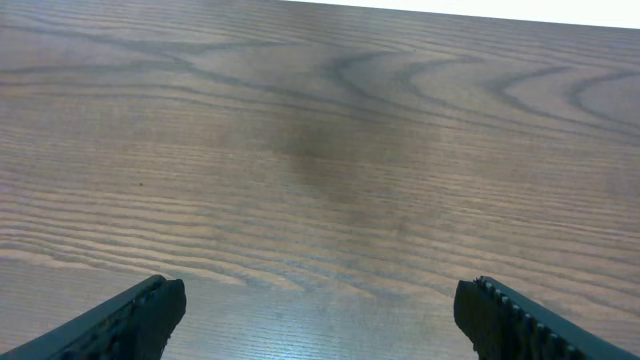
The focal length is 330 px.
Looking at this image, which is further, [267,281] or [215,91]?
[215,91]

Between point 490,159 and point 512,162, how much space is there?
25 mm

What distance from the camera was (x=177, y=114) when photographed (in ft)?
1.242

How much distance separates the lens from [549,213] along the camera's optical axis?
347mm

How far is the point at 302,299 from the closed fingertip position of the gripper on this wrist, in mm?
246

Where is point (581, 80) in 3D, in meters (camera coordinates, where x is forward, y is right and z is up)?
(0.389, 0.314, 0.121)

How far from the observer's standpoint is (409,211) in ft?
1.141

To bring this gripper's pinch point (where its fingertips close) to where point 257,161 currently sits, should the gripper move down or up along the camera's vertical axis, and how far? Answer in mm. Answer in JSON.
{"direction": "up", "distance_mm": 55}

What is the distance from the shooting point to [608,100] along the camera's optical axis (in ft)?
1.251

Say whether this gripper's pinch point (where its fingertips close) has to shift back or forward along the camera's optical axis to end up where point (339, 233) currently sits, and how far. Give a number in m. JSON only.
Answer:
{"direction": "forward", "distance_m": 0.247}

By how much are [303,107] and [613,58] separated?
38.7 cm

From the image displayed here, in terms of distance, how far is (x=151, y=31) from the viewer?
408 millimetres

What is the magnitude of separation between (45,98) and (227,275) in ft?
1.017

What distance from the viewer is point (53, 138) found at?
37.1 centimetres

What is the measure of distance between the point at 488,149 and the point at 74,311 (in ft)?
1.540

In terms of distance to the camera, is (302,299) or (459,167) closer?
(302,299)

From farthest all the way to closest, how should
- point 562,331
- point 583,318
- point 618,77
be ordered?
point 618,77
point 583,318
point 562,331

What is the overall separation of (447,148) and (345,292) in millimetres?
194

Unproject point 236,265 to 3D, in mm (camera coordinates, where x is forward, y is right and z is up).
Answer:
(334, -88, -87)

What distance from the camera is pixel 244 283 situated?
329 millimetres

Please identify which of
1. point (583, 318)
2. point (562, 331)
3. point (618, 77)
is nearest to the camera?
point (562, 331)

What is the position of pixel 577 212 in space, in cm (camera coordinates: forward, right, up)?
(34.7, 27.6, -3.4)

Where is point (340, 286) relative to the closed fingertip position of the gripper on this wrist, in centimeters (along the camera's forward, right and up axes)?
(23.3, 1.9, -7.3)

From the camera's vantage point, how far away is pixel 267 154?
0.365 m

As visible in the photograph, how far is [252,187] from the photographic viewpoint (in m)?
0.355

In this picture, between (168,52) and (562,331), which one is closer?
(562,331)

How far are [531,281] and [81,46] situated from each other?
1.930 ft
